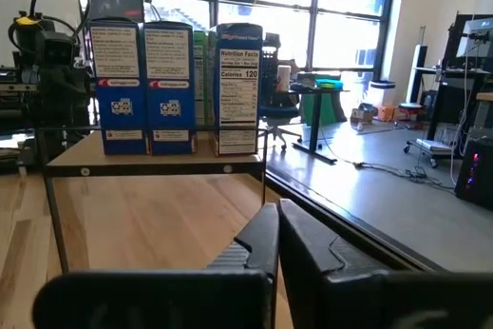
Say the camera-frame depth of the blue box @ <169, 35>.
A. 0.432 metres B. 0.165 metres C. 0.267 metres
C

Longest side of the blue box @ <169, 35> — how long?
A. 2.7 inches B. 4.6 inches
B

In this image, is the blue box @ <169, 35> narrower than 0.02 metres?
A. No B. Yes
A

